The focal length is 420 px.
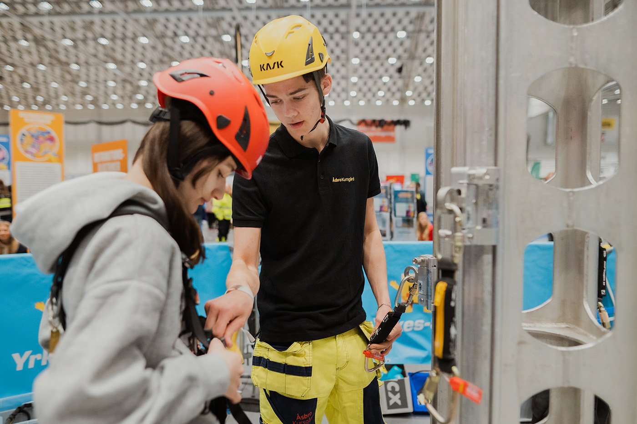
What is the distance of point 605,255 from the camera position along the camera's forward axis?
7.54 feet

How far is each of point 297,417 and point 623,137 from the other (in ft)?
4.21

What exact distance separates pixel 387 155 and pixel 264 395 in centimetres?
1614

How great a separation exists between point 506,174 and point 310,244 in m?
0.84

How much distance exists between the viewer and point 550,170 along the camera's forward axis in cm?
1433

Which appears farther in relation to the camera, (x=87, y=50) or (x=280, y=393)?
(x=87, y=50)

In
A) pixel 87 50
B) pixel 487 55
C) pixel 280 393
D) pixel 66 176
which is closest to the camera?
pixel 487 55

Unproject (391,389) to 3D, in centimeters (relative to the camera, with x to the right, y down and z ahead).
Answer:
(59, 146, 340)

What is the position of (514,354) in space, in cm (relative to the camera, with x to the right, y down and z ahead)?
(39, 29, 83)

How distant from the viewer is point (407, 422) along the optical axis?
3.27 meters

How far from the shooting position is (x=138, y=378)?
72cm

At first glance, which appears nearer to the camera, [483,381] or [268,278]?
[483,381]

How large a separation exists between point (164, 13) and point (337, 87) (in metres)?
6.30

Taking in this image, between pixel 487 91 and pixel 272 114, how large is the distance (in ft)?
53.7

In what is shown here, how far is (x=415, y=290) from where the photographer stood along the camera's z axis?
1.15 metres

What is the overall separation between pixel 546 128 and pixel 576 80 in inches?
644

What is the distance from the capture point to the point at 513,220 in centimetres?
81

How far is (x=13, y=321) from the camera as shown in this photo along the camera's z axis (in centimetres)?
297

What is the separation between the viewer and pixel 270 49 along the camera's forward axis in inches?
55.7

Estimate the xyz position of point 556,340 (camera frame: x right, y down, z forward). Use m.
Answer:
(0.59, 0.32, 1.03)

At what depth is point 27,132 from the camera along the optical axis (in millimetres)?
5449

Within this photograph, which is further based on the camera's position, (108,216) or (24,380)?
(24,380)

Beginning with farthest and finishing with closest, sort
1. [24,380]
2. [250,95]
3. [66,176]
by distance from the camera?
[66,176], [24,380], [250,95]
